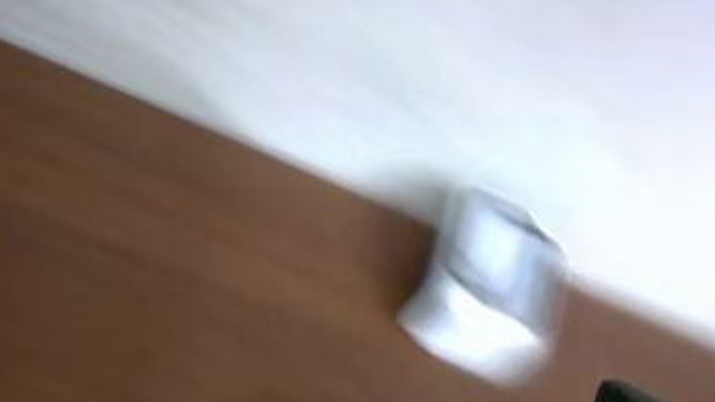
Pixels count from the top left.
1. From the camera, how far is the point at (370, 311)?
about 57.6 centimeters
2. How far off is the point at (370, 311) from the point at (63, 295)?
about 25.4 centimeters
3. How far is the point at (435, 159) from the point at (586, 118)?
about 12.8 centimeters
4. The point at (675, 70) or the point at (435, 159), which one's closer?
the point at (675, 70)
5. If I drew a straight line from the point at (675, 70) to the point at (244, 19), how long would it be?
about 32.3 centimeters
